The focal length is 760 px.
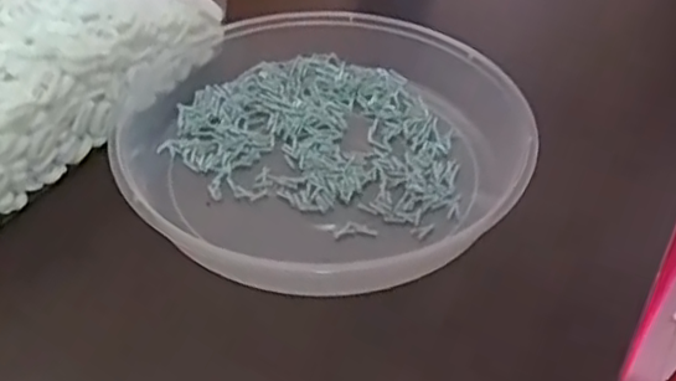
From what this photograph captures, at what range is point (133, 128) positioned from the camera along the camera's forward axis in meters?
0.478

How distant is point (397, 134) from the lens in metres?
0.481

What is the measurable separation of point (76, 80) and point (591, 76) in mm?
609

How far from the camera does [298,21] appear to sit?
0.532 m

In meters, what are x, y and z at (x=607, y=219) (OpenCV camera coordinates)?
(0.348, 0.037, 0.988)

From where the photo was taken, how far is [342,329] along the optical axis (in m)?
0.371

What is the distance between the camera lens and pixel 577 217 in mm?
999

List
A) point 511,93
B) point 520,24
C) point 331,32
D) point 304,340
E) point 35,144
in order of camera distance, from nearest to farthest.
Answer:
1. point 304,340
2. point 35,144
3. point 511,93
4. point 331,32
5. point 520,24

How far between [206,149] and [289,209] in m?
0.072

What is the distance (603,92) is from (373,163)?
502mm

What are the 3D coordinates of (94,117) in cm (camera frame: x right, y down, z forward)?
(-14.5, -4.4, 45.4)

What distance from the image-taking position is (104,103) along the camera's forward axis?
0.457 metres

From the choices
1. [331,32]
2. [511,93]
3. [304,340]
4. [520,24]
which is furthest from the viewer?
[520,24]

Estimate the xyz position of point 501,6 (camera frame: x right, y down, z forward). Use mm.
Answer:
(175, -196, 819)

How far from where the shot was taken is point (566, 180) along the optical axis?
973 mm

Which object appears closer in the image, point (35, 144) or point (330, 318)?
point (330, 318)

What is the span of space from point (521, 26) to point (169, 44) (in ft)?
1.521

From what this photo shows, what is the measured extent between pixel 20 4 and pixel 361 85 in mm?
218

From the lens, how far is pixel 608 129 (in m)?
0.905

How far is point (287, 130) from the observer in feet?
1.585

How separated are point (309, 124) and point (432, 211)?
10.7 centimetres

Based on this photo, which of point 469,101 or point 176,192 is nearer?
point 176,192

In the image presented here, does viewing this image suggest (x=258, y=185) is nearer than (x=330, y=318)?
No
